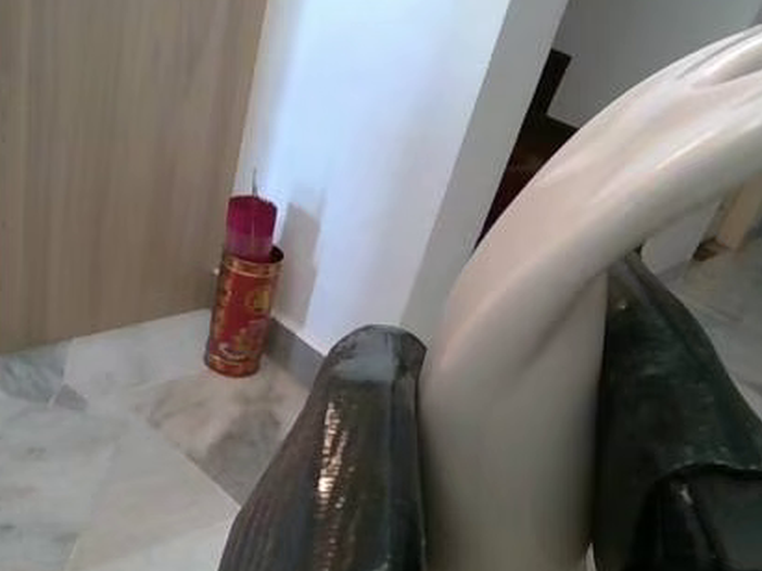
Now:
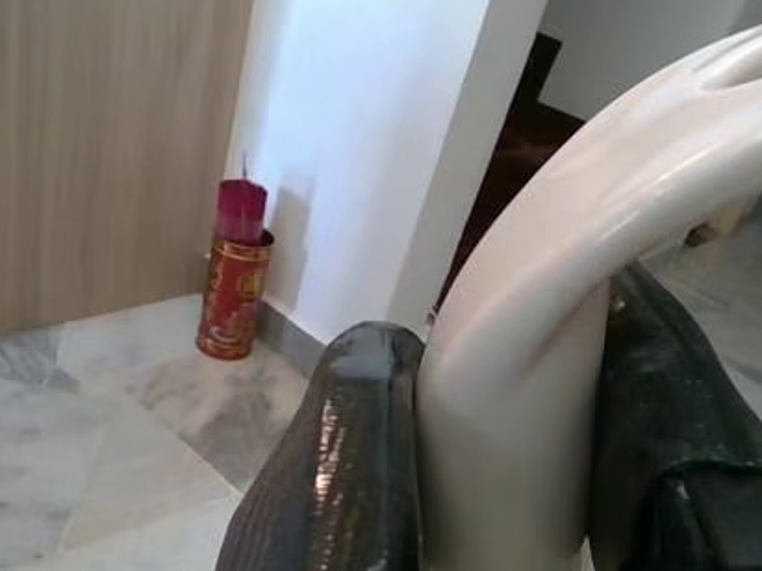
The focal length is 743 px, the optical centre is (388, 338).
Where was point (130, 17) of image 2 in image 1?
[141, 32]
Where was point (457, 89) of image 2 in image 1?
[470, 106]
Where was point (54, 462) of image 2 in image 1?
[61, 482]
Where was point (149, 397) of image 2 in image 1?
[156, 415]
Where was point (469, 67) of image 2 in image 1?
[484, 84]
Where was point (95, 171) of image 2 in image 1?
[104, 187]
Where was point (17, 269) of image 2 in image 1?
[24, 285]
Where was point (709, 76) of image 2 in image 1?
on the gripper
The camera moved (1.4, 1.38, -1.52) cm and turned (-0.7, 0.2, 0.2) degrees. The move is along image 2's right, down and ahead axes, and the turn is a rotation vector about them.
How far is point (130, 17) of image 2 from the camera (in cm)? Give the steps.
Match in image 1: (141, 32)
Lens distortion: small
Corrected for the turn = (141, 32) rotated by (0.7, -0.2, -0.2) degrees = (136, 22)
Parallax in x = 136 - 130 = 6 px, too small to triangulate
Estimated depth: about 108.9 cm
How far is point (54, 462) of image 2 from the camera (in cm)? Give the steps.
Match in image 1: (61, 482)
Lens distortion: small
Corrected for the turn = (61, 482) rotated by (0.7, -0.2, -0.2) degrees = (59, 474)
Parallax in y = 474 - 462 = 12 px
Pixels from centre = 474 - 338 = 136 px
Depth = (focal length * move down - pixels from centre * move ahead) / parallax = (743 * 1.38 - 136 * (-1.52)) / 12 = (1025.34 - (-206.72)) / 12 = 1232.06 / 12 = 102.7 cm
